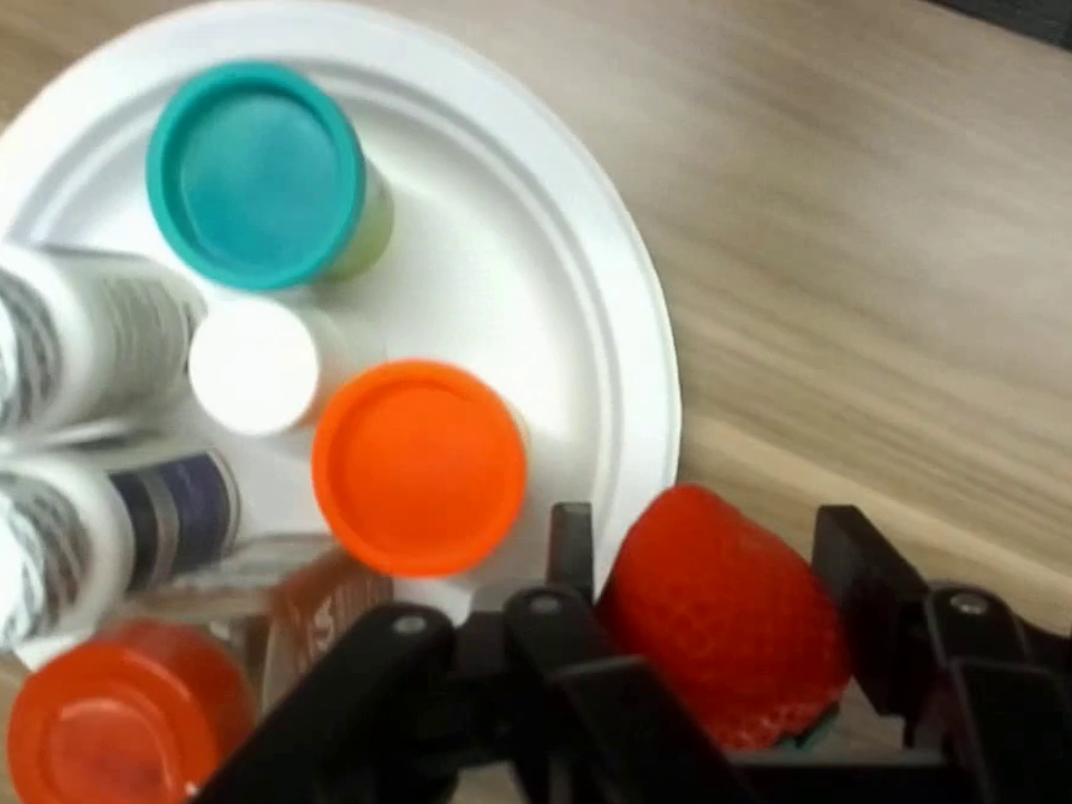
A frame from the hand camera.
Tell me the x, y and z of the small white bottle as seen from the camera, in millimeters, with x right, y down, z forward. -68, -17, 205
